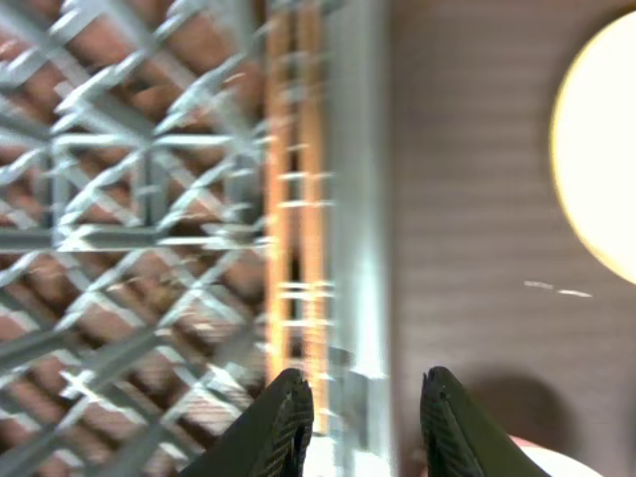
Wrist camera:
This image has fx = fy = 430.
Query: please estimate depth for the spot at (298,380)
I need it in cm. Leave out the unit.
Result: 8.8
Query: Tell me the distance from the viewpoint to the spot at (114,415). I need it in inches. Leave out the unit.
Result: 9.8
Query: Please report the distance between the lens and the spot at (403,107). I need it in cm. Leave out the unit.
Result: 25.7
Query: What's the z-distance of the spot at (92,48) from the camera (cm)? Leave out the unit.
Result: 24.2
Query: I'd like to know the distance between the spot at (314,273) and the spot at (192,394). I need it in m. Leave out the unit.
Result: 0.095
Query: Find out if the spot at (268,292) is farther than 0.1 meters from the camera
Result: yes
